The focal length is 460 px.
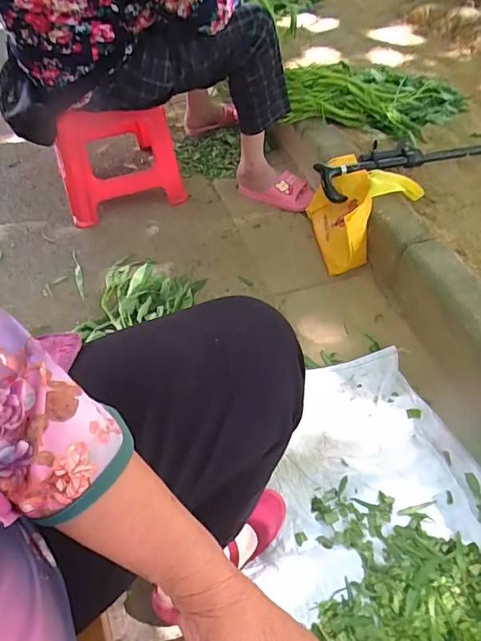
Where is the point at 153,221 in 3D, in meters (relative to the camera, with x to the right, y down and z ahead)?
(-0.223, -0.254, 1.181)

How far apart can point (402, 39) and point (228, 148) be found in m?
0.796

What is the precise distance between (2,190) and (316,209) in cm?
86.8

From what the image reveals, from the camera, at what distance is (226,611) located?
259mm

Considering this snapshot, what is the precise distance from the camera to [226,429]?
40.6 centimetres

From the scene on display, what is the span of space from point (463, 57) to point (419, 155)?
0.637 metres

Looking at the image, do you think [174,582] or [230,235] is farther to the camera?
[230,235]

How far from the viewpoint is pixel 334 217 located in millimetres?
1081

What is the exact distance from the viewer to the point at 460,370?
81.8 centimetres

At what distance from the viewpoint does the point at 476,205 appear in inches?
40.94

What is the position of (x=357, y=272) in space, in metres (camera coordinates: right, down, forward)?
(0.269, -0.111, 1.057)

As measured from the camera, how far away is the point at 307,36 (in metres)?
1.665

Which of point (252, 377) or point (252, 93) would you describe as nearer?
point (252, 377)

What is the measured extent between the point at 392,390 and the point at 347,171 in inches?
20.48

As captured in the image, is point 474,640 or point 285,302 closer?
point 474,640

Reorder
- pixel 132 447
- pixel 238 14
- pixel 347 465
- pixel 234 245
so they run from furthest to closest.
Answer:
pixel 234 245, pixel 238 14, pixel 347 465, pixel 132 447

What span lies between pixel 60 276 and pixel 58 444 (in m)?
0.877

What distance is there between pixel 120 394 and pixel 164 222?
2.848 ft

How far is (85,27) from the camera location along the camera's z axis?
2.722ft

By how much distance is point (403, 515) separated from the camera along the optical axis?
712 mm

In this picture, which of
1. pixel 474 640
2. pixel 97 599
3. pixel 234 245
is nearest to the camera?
pixel 97 599

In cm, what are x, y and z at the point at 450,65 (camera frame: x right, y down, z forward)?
(65.9, -80.0, 144.4)

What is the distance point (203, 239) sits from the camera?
1.150m
